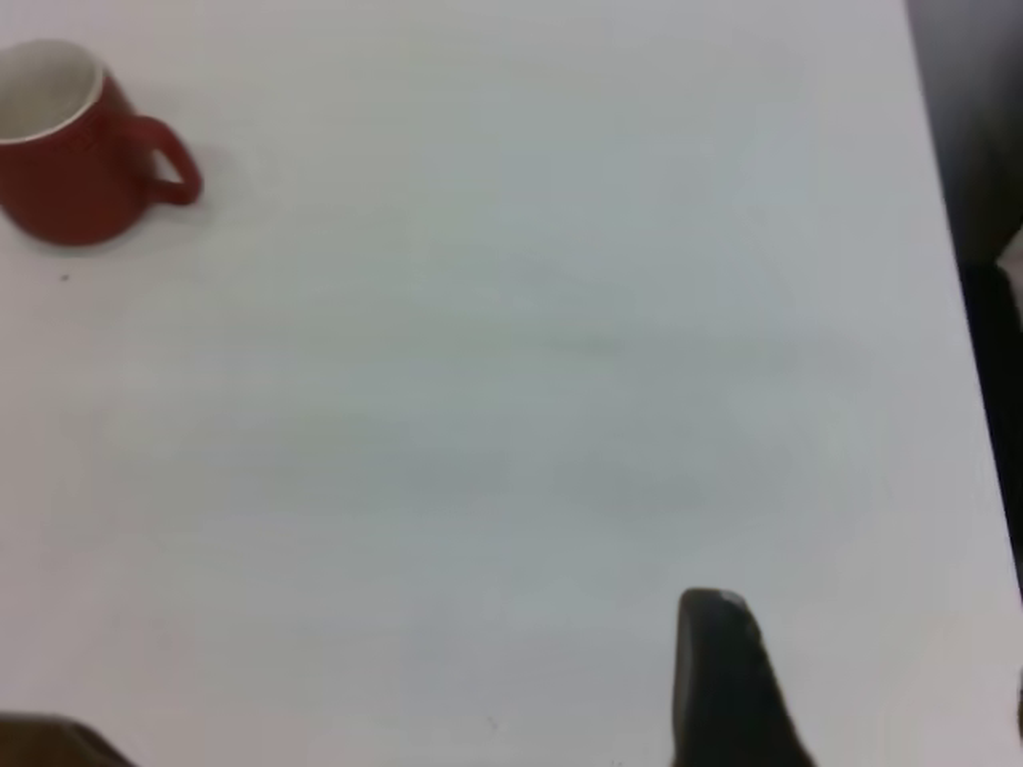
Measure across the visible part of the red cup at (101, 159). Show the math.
Real span ~ 10.3 cm
Edges: (101, 63), (101, 240)
Span in pixels = 240 - 63 = 177 px
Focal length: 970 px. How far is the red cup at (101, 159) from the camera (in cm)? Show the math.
Distance from the camera = focal length * real span / span in pixels = 970 * 10.3 / 177 = 56.4 cm
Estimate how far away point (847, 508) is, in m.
0.494
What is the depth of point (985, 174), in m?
1.069
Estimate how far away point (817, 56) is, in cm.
64.6
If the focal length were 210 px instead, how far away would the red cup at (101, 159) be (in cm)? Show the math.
Distance from the camera = focal length * real span / span in pixels = 210 * 10.3 / 177 = 12.2 cm
